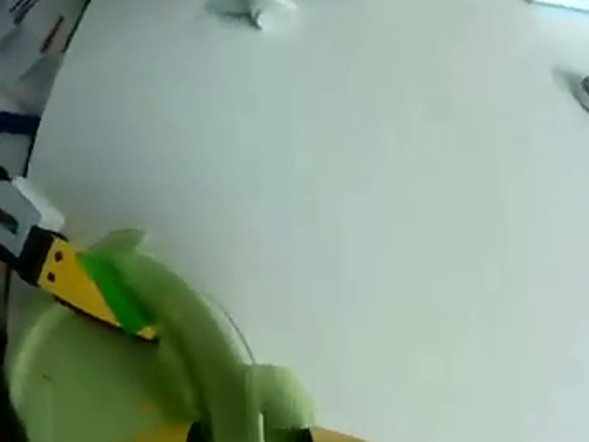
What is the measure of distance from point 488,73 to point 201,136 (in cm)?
25.3

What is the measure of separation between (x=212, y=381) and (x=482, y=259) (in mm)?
160

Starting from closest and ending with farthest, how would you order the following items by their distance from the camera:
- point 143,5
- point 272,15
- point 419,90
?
1. point 419,90
2. point 272,15
3. point 143,5

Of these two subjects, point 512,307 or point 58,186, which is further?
point 58,186

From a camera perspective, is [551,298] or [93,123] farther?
[93,123]

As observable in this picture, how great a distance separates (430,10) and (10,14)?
9.007 feet

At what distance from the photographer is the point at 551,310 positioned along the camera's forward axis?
158 millimetres

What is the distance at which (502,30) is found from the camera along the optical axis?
0.895ft

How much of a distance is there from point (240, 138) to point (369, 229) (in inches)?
5.00

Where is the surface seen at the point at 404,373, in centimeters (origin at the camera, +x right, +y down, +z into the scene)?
(5.9, 7.8, 16.5)

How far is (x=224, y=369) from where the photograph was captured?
0.373 feet

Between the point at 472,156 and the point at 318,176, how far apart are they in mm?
108

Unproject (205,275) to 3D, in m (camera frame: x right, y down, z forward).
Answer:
(-0.057, 0.035, 0.219)

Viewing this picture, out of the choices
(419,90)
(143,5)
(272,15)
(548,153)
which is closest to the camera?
(548,153)

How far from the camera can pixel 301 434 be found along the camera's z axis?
0.345 ft

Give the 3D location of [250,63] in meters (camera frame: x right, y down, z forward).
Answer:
(-0.039, -0.155, 0.317)

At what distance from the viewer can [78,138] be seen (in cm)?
34.6

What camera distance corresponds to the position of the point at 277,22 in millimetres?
342

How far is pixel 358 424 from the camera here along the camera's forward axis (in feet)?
0.518

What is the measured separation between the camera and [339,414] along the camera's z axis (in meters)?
0.163

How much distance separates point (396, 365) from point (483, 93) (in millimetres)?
215

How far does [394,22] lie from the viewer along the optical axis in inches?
11.98

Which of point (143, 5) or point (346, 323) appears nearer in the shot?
point (346, 323)
